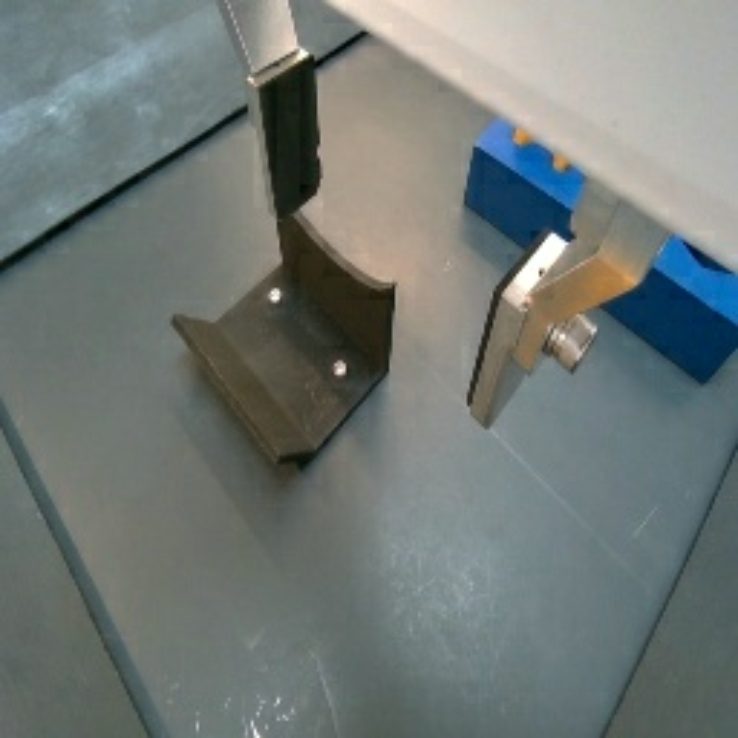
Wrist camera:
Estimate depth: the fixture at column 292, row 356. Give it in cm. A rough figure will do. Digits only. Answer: 34
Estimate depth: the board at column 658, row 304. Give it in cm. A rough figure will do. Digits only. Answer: 34
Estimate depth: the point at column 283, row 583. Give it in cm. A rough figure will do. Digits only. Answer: 28
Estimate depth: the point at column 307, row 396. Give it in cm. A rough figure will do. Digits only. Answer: 33
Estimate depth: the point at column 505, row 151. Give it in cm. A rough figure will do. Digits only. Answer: 38
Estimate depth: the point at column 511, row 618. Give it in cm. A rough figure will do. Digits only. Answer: 27
